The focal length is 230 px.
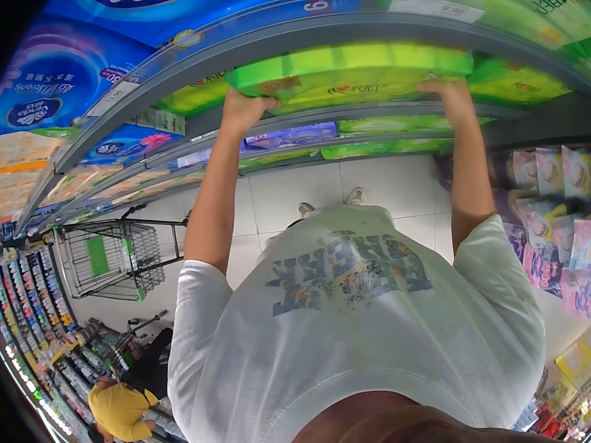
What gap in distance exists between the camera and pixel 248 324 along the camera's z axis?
0.22 metres

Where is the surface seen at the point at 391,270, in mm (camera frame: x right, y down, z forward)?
(110, 57, 243)

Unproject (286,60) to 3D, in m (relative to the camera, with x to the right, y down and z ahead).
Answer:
(-0.017, -0.194, 0.225)

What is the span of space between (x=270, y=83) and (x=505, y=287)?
0.37m

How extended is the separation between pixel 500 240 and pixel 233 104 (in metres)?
0.44

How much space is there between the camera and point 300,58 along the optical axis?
0.22 meters

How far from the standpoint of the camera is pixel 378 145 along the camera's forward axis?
3.311ft

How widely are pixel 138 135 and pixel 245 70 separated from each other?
376mm

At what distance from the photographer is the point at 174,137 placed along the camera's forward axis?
0.54m

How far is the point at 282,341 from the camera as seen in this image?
0.20m

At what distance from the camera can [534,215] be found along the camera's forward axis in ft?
1.19

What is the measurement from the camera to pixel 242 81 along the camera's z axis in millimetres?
238

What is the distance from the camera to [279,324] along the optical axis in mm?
216

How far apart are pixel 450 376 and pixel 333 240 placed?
23.7 cm

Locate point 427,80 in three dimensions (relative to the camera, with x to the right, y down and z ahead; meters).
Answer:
(0.195, -0.219, 0.255)

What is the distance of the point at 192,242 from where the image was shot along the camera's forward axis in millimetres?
311
